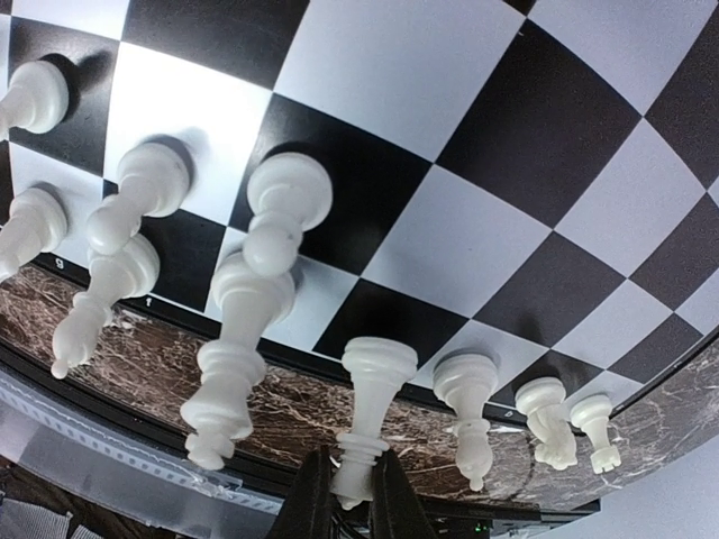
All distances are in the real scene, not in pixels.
The spot at 443,21 and the spot at 581,484 are 34.7 centimeters apart.
In camera coordinates, the spot at 581,484 has a depth of 24.9 centimeters.
As for the spot at 565,442 and the spot at 443,21, the farther away is the spot at 565,442.
Measured from the camera, the spot at 185,186 is 7.1 centimeters away.
